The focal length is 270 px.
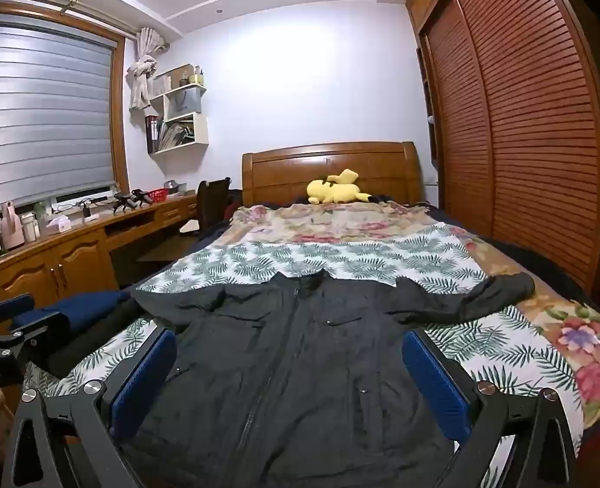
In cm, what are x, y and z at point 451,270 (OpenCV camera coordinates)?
(41.6, 6.8, 66.9)

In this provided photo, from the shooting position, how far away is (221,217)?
170.8 cm

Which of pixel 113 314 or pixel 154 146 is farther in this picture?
pixel 154 146

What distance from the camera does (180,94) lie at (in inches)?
71.73

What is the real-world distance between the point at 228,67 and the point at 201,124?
1.820ft

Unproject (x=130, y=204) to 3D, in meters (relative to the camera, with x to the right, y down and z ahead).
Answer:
(-1.077, -0.265, 1.496)

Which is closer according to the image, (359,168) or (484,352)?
(484,352)

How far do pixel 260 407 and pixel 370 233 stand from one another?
100.8 centimetres

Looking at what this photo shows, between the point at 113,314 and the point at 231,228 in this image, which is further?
the point at 231,228

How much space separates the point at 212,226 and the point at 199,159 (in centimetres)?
91.3

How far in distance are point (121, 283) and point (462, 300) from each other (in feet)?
5.21

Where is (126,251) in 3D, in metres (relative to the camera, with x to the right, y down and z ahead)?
(-1.003, 0.032, 1.358)

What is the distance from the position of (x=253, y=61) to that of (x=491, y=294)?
226.2cm

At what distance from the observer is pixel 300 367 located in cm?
36.1

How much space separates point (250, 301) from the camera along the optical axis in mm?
609

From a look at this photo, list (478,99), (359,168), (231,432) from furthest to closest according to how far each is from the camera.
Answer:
(359,168) → (478,99) → (231,432)

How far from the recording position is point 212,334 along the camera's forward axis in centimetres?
48.0

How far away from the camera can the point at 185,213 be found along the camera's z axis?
190.7cm

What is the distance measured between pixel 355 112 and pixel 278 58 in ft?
2.52

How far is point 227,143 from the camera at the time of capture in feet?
6.76

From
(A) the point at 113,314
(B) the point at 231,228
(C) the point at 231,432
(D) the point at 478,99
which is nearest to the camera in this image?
(C) the point at 231,432

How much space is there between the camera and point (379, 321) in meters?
0.47

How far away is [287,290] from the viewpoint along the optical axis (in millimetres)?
661
